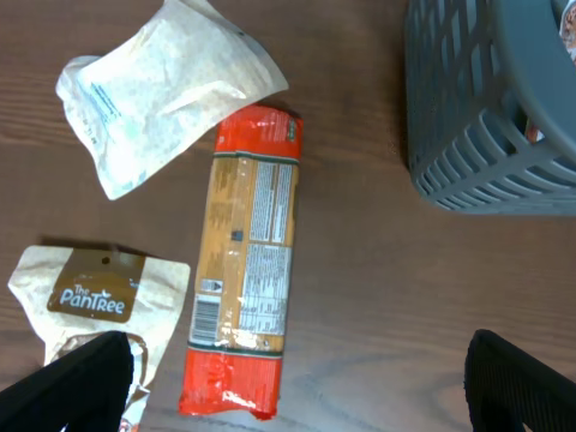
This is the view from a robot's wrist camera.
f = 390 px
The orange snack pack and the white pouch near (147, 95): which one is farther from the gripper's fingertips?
white pouch
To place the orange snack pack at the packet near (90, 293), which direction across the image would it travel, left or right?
left
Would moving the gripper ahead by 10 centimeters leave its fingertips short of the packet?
yes
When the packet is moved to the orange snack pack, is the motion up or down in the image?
down
